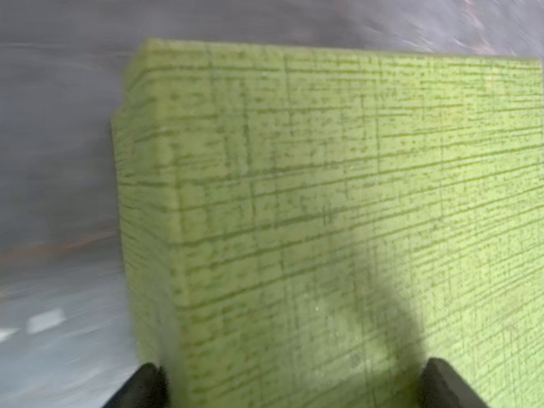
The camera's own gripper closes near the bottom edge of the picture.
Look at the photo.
Which way in the onboard image, up or down, gets the tool pointing at the olive-green cuboid box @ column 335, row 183? -> up
left or right for the olive-green cuboid box -> right
How much approach distance remains between the fingertips and the olive-green cuboid box? -> 1.0 cm
